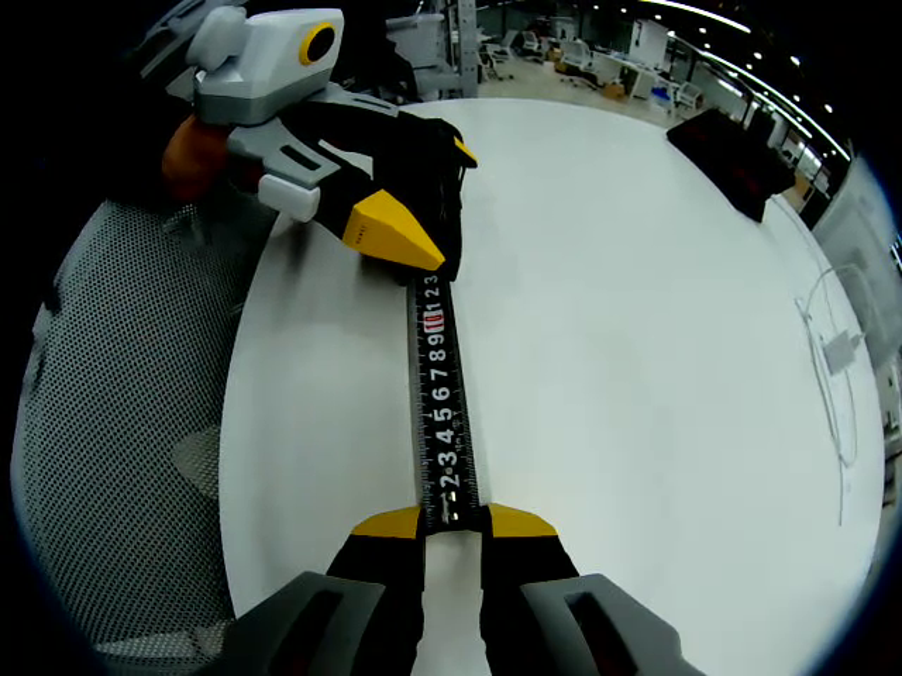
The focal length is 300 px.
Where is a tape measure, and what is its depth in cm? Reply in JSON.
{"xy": [448, 492], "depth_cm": 10.6}
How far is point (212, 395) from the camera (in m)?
0.17
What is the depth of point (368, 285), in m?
0.18
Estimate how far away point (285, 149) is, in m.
0.10
